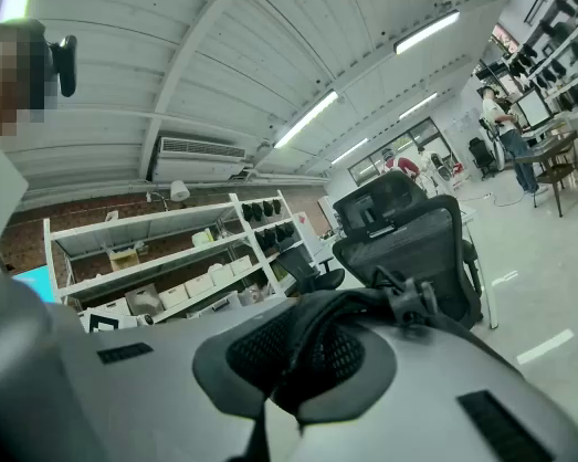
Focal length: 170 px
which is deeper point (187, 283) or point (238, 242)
point (238, 242)

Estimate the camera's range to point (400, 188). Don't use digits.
forty-nine centimetres

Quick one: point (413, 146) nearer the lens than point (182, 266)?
no

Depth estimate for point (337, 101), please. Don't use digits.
two hundred forty-six centimetres

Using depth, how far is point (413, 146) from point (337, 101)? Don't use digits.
three hundred eighty-two centimetres

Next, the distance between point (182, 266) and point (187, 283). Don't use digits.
sixty-six centimetres

